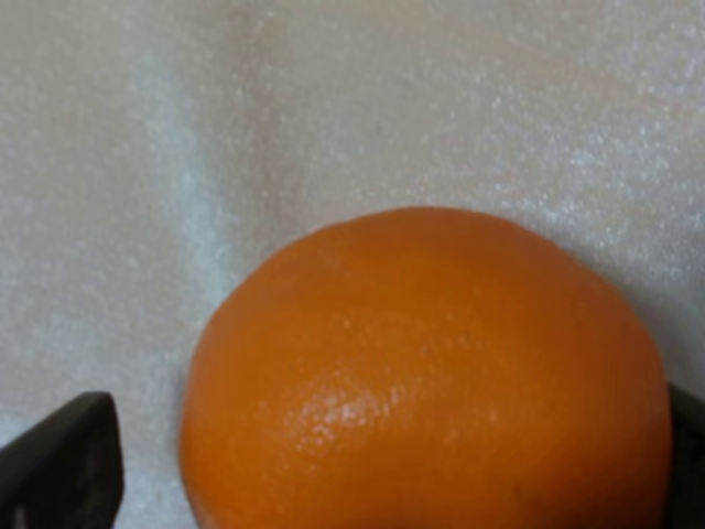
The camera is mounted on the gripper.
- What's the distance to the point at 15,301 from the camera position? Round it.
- 14 cm
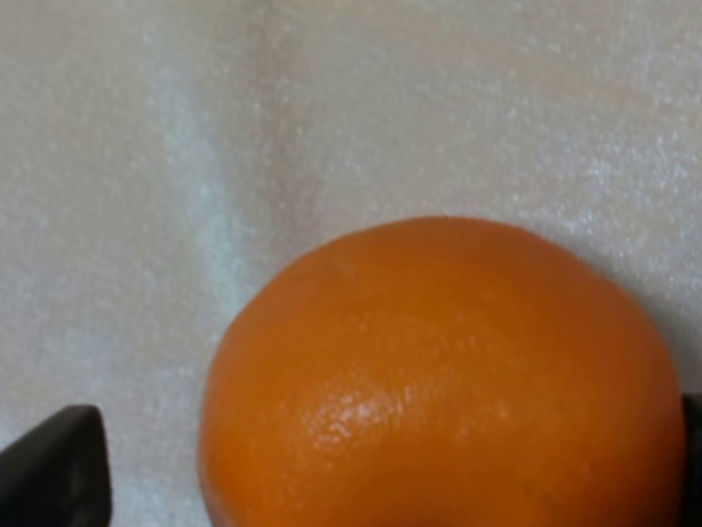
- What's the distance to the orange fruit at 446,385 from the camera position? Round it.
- 9 cm
